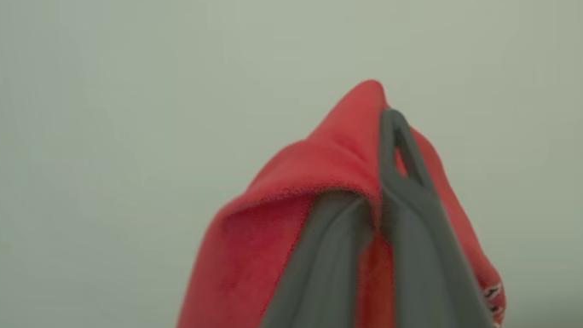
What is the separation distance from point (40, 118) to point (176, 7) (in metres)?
0.238

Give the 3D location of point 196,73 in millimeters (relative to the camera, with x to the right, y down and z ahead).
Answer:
(-110, -107, 508)

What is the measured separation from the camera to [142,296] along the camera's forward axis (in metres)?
0.668

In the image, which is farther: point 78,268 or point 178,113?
point 78,268

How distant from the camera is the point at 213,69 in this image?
0.502 metres

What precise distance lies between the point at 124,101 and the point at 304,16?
0.809 ft

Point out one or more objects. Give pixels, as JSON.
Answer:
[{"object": "hanging clothing", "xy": [254, 291]}]

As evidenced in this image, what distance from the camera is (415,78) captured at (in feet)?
1.506

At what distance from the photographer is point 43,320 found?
0.723 metres

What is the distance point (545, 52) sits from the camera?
418 millimetres

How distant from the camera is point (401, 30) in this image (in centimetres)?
43.9

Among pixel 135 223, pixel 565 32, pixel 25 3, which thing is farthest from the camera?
pixel 135 223

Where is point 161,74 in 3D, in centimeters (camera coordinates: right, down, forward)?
(-15.1, -10.7, 51.6)

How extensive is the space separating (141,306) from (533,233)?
1.819 feet

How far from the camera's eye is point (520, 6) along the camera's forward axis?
40.3 cm

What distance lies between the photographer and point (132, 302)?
67.7 cm

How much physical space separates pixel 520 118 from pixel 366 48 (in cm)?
19.8

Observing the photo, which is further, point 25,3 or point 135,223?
point 135,223
